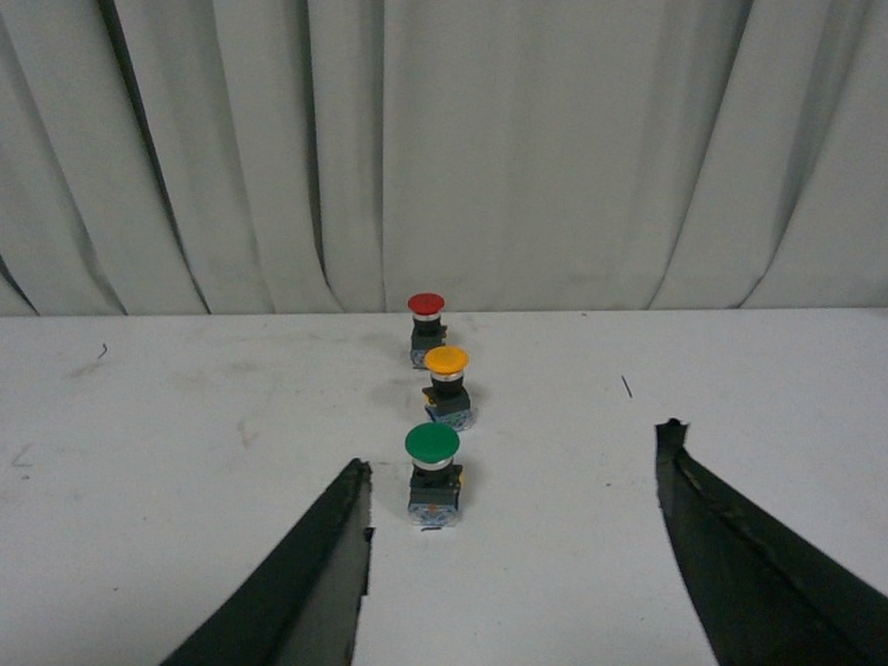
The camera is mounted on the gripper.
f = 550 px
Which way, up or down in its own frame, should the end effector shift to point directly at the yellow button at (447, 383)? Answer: down
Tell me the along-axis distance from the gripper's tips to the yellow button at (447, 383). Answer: 31.8 centimeters
